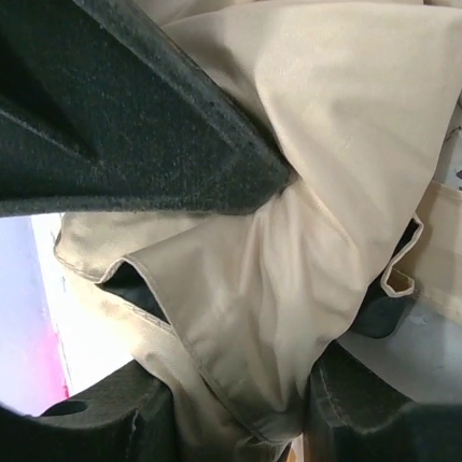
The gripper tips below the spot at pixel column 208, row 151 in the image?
Yes
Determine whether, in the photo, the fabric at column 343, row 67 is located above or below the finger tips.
Above
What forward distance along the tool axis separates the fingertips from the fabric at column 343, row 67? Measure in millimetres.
5 mm
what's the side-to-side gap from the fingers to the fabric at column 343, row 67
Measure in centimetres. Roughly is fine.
Right by 2 cm
